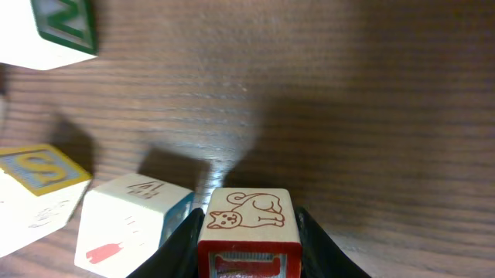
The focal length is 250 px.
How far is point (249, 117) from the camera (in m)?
0.106
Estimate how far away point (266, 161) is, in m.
0.106
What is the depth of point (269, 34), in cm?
10.2
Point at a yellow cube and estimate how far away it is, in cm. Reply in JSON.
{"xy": [43, 181], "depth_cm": 10.2}
